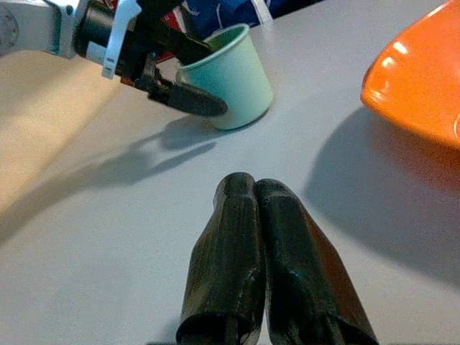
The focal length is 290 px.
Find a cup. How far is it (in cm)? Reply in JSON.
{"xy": [232, 75], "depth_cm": 27.0}
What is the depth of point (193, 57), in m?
0.28
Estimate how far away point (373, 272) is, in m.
0.14
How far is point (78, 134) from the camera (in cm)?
49.4
